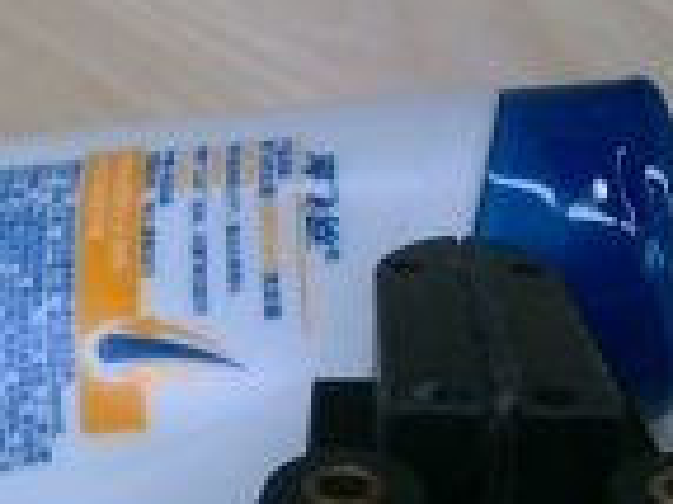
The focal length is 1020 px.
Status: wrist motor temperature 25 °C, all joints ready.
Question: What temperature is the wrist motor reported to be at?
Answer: 25 °C

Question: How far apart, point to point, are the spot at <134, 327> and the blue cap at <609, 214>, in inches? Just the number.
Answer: 2.1

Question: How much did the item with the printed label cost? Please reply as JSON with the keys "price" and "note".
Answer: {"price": null, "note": "The price can't be told from the photo."}

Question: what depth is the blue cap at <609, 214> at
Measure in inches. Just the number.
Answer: 4.1

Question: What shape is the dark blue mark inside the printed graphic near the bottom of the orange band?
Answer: It is a curved, tapering shape, rounded at one end and pointed at the other.

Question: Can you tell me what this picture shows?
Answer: A white container with a glossy blue cap and blue and orange printing lies on a pale wood-look surface, with black gripper parts in front of it.

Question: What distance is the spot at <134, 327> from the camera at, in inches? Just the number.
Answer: 4.6

